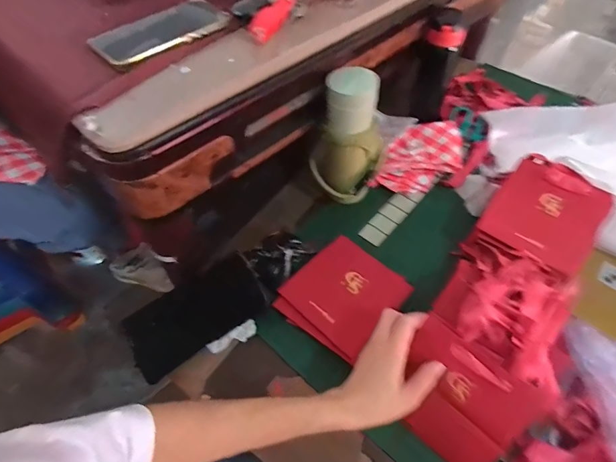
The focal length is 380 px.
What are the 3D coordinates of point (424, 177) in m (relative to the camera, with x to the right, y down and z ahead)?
(0.209, -0.097, 0.678)

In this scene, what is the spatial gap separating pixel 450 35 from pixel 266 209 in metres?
0.427

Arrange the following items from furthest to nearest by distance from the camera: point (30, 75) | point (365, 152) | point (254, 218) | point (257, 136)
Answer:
1. point (30, 75)
2. point (254, 218)
3. point (365, 152)
4. point (257, 136)

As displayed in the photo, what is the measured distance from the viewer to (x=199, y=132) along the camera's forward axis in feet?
1.391

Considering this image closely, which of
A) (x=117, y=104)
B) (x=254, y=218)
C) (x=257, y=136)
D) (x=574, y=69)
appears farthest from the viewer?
(x=574, y=69)

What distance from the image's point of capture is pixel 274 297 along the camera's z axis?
1.805 feet

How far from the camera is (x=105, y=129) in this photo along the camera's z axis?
1.238ft

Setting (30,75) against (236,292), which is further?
(30,75)

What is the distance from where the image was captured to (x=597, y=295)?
0.639m

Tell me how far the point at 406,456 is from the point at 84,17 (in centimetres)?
109.3

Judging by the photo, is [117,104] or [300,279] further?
[300,279]

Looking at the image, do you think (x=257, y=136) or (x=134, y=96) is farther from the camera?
(x=257, y=136)

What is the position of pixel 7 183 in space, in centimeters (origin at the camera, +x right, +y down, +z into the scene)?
(-49.2, -7.8, 61.1)

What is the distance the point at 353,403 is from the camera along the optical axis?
39.2cm

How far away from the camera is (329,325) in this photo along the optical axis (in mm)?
531

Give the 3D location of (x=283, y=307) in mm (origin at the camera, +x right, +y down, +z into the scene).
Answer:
(-35, 109, 535)

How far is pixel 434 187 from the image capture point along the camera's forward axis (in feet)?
2.309

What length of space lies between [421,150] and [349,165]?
0.192 meters

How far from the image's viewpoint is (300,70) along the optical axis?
0.490 m

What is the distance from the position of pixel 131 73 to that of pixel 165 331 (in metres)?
0.409

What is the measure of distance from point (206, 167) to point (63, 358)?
97.4cm

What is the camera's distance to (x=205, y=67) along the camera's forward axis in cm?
44.4

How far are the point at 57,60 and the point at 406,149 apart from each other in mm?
849
